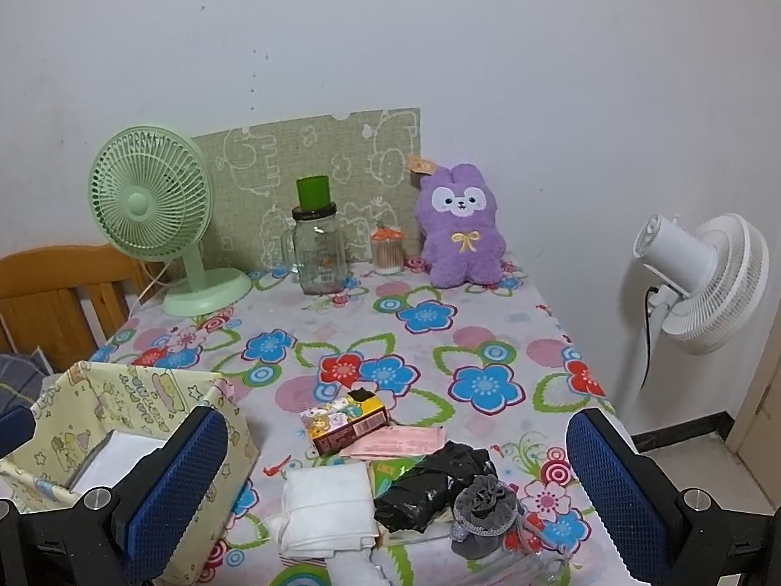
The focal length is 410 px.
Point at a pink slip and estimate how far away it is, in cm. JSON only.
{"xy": [400, 442], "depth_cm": 34.7}
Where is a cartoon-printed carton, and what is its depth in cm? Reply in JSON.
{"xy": [343, 424], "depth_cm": 34.2}
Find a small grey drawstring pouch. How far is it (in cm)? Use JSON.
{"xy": [483, 517], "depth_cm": 22.5}
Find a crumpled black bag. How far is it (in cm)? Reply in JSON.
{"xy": [430, 494], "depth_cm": 24.5}
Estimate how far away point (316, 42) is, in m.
0.614
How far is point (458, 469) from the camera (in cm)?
26.0
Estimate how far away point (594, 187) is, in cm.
73.0
